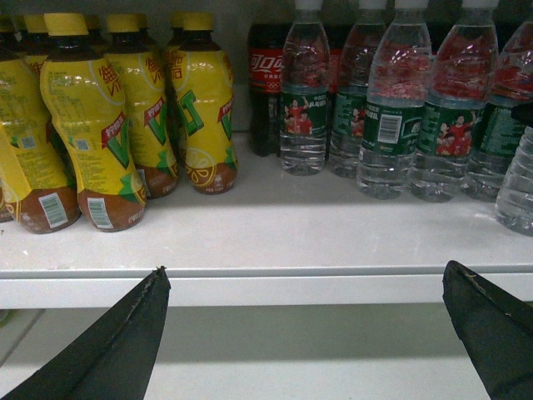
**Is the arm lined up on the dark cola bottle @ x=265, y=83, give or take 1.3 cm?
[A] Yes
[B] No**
B

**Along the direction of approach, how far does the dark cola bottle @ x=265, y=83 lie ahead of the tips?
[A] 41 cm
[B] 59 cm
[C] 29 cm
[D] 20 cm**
A

